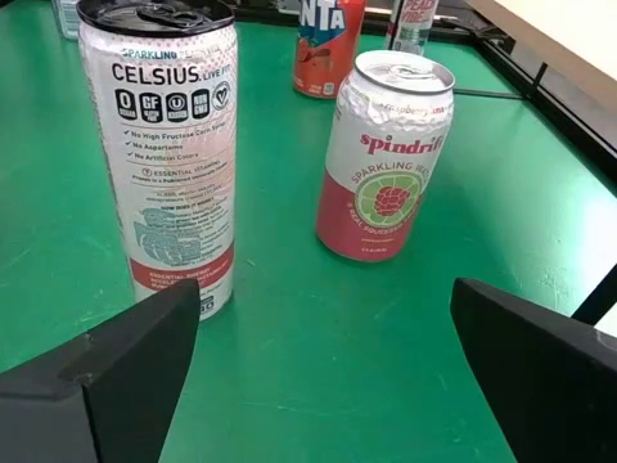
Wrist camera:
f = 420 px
Would you say the spot at pixel <265, 188> sits under 0.41 metres away from the camera? Yes or no? Answer: yes
For this photo, is the spot at pixel <256, 139> or the spot at pixel <10, 45> closer to the camera? Answer: the spot at pixel <256, 139>
Does the spot at pixel <147, 192> appear closer to the camera than the spot at pixel <82, 287> in this picture? Yes or no? Answer: yes
Please compute the straight-line distance between the spot at pixel <153, 340> and the spot at pixel <256, 139>. Answer: 0.327 metres
For this image, determine the depth of the spot at pixel <107, 121>. Answer: 0.145 metres
